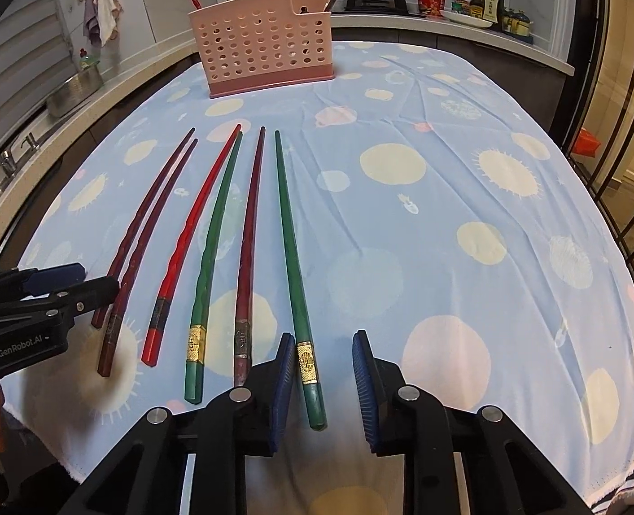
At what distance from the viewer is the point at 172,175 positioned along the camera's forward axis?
0.224 meters

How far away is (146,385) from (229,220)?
0.116 metres

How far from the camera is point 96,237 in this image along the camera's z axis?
194mm

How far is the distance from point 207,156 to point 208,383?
0.201 meters

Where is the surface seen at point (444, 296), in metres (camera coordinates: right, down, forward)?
(0.067, 0.020, 0.134)

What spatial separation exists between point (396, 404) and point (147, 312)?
0.147m

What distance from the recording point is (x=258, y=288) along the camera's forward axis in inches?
5.84

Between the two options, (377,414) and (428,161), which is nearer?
(377,414)

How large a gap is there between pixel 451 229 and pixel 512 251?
0.146 ft

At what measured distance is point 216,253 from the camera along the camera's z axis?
0.164 meters

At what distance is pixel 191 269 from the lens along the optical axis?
15.9cm

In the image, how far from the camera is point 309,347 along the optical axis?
0.122 m

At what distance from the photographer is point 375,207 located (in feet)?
0.576

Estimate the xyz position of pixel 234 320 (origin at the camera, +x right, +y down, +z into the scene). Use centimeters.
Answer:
(-4.3, 3.2, 13.8)

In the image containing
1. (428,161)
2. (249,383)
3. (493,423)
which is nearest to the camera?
(493,423)

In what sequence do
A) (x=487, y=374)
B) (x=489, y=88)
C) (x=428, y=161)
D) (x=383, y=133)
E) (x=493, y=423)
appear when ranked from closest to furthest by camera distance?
(x=493, y=423) → (x=487, y=374) → (x=428, y=161) → (x=383, y=133) → (x=489, y=88)

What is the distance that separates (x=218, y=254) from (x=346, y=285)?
80mm

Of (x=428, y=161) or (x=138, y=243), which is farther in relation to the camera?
(x=428, y=161)

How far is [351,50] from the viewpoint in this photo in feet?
1.390

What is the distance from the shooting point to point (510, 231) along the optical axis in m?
0.154

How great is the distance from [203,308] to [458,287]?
13.8 cm

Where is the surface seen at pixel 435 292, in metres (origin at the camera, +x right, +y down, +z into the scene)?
(0.062, 0.018, 0.136)
